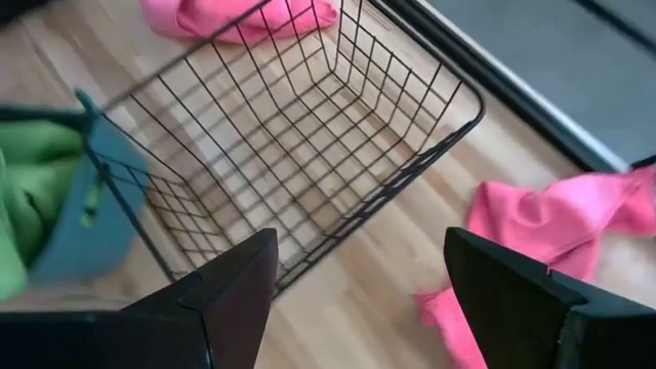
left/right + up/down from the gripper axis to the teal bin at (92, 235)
You'd move 23.2 cm left and 9.3 cm down.

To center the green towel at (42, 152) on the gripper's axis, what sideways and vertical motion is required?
It's 30.0 cm left and 2.8 cm down.

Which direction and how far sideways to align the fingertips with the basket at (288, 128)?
My estimate is 6.7 cm left.

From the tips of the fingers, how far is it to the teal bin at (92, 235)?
roughly 30.3 cm

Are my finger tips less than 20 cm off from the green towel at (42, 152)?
no

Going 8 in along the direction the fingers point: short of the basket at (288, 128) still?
yes

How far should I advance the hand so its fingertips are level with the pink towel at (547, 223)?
Around 20.2 cm to go.

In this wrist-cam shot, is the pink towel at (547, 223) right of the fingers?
yes

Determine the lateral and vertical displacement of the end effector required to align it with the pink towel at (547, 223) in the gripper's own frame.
Move 20.3 cm right and 9.6 cm down.

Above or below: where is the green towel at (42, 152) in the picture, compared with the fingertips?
The green towel at (42, 152) appears above the fingertips in the picture.

